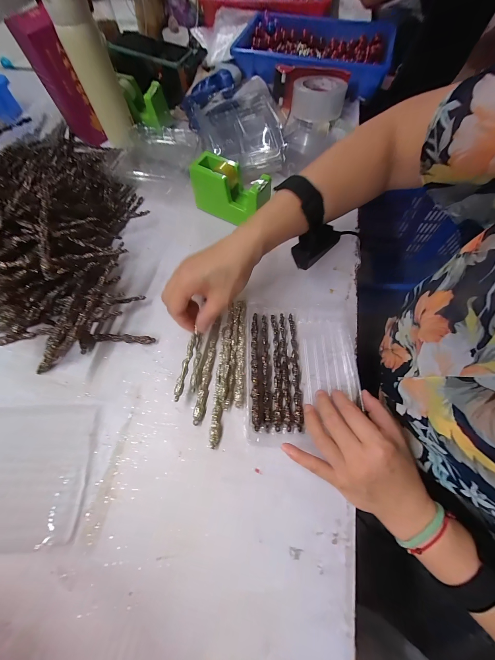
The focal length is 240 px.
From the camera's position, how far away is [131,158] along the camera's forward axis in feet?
1.583

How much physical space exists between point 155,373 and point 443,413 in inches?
12.52

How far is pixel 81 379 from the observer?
0.332 meters

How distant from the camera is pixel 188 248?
421mm

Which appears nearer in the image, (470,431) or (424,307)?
(470,431)

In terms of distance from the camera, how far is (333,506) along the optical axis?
270 mm

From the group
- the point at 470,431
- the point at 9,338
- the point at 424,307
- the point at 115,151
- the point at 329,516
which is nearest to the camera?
the point at 470,431

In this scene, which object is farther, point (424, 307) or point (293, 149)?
point (293, 149)

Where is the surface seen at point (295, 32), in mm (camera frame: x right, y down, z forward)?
(126, -775, 636)

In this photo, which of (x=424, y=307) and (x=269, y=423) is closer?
(x=424, y=307)

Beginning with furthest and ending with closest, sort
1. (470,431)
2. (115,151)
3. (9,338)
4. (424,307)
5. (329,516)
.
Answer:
(115,151)
(9,338)
(329,516)
(424,307)
(470,431)

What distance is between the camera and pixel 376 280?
4.656ft

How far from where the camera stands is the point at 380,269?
1.357m

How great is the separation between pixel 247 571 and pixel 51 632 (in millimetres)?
194

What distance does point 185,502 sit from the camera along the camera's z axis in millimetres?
276

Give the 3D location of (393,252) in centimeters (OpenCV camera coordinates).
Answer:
(74.1, -39.4, 124.0)

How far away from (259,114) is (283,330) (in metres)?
0.473

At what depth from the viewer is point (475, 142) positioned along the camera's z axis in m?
0.216

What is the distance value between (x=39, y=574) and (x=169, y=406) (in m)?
0.200

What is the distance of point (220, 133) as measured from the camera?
1.771ft

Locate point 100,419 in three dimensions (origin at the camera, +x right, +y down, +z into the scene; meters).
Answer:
(-0.187, 0.114, 0.311)

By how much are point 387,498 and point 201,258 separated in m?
0.315

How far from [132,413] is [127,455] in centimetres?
4.8
